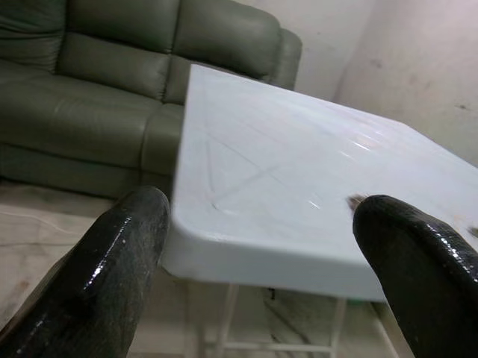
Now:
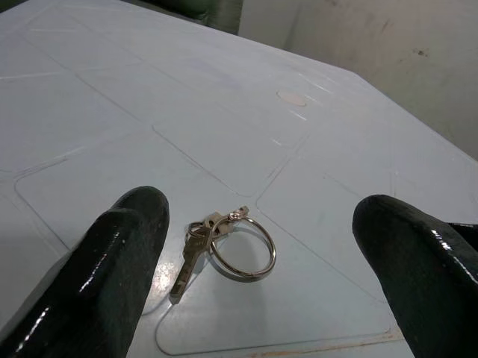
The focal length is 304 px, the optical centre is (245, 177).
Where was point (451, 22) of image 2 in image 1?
out of view
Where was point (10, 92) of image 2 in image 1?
[233, 135]
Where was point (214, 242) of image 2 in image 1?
hidden
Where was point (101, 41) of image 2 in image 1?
[241, 104]
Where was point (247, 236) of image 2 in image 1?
hidden
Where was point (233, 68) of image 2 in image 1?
[320, 121]
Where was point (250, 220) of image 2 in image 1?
hidden
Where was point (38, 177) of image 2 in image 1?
[277, 173]
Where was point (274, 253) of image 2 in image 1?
hidden
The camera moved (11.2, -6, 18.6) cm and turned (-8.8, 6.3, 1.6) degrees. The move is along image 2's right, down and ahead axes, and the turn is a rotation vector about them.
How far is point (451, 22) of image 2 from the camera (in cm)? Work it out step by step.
In image 1: out of view, so can't triangulate
Depth ≈ 89.4 cm
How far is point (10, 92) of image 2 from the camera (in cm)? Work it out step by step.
In image 1: (233, 135)
Lens distortion: small
With the camera's turn undone = (233, 135) rotated by (8.8, -6.3, -1.6) degrees = (196, 86)
Disparity in x = 196 - 10 = 186 px
Pixels from centre = 196 - 245 = -49 px
Depth = (focal length × move right - pixels from centre × move ahead) / disparity = (304 × 11.2 - (-49) × 18.6) / 186 = (3404.8 - (-911.4)) / 186 = 4316.2 / 186 = 23.2 cm
